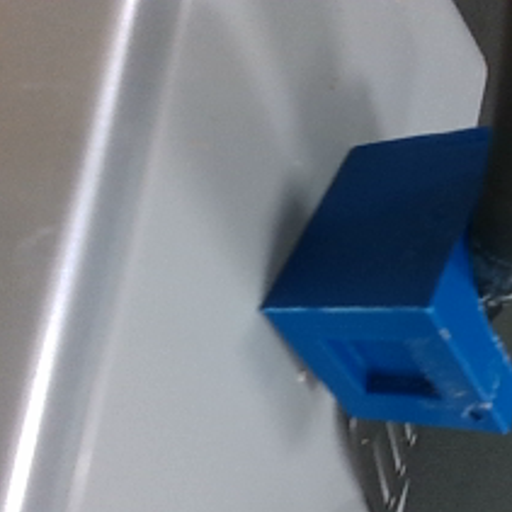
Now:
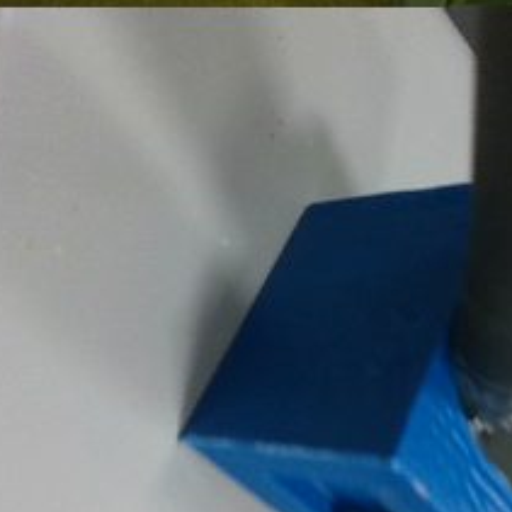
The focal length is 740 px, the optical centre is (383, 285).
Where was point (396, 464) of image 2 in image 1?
[430, 310]
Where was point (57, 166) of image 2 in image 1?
[205, 86]
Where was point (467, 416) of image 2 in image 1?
[478, 293]
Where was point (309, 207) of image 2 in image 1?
[354, 148]
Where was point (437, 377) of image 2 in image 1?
[459, 257]
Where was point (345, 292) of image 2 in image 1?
[387, 205]
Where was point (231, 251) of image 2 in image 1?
[300, 172]
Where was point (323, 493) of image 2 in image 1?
[362, 365]
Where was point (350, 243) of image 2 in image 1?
[389, 172]
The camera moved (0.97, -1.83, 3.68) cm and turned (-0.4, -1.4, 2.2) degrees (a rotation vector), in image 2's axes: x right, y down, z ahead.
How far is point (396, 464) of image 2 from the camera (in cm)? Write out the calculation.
Match in image 1: (430, 310)
Lens distortion: small
Without the rotation = (430, 310) rotated by (0.4, 1.4, -2.2) degrees = (449, 303)
Parallax in y = 303 - 464 = -161 px
Pixels from centre = 303 - 285 = 18 px
Depth = (focal length * move down - pixels from centre * move ahead) / parallax = (740 * (-1.83) - 18 * 3.68) / (-161) = (-1354.2 - 66.24) / (-161) = -1420.44 / (-161) = 8.8 cm
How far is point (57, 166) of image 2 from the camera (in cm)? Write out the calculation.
Match in image 1: (205, 86)
Lens distortion: small
Without the rotation = (205, 86) rotated by (0.4, 1.4, -2.2) degrees = (216, 88)
Parallax in x = 216 - 57 = 159 px
Pixels from centre = 216 - 383 = -167 px
Depth = (focal length * move right - pixels from centre * move ahead) / parallax = (740 * 0.97 - (-167) * 3.68) / 159 = (717.8 - (-614.56)) / 159 = 1332.36 / 159 = 8.4 cm
